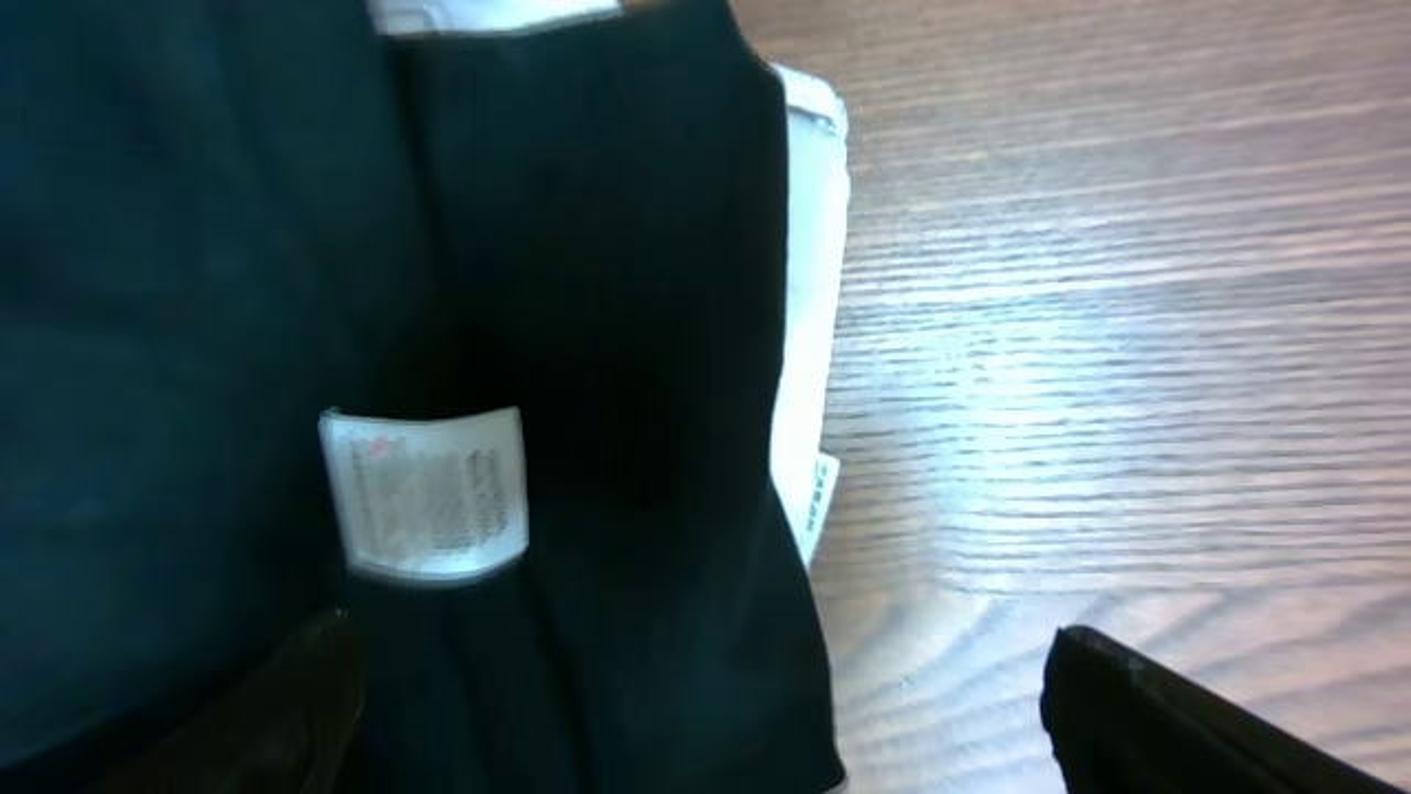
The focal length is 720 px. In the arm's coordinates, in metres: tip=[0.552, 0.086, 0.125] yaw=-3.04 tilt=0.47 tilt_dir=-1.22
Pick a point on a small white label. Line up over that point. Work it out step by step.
Small white label: pixel (424, 475)
Where the gripper would land: (726, 585)
Offset right in the image ≈ -0.046 m
Offset up in the image ≈ 0.021 m
Image right, in the arm's axes = (cos(yaw), sin(yaw)) = (cos(-3.04), sin(-3.04)) = (-0.995, -0.101)
Image up, in the arm's axes = (-sin(yaw), cos(yaw)) = (0.101, -0.995)
Move = offset right * image right + offset up * image up = -0.046 * (-0.995, -0.101) + 0.021 * (0.101, -0.995) = (0.048, -0.016) m
New position = tip + move = (0.552, 0.086) + (0.048, -0.016) = (0.600, 0.070) m
Distance to move = sqrt(0.048^2 + (-0.016)^2) = 0.051 m
Lined up to begin with (within 0.02 m)? 0.051 >= 0.02, so no
